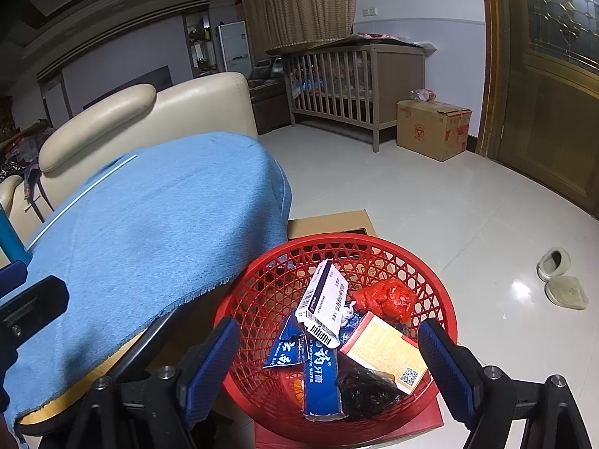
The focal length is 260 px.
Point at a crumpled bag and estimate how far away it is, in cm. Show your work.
Position in the image: (385, 294)
Opposite edges: (363, 287), (414, 310)
Apparent size = √((414 - 363)² + (310 - 287)²) = 56 px
Physical size ≈ 6.9 cm
Distance = focal length × physical size / apparent size = 260 × 6.9 / 56 = 32.0 cm
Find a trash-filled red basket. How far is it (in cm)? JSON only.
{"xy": [260, 283], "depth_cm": 31.1}
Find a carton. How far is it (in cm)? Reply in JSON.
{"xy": [325, 298], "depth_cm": 28.0}
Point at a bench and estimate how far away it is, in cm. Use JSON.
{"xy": [134, 237], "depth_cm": 29.1}
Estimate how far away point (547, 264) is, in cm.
87.8
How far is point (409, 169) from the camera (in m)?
1.640
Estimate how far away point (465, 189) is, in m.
1.427
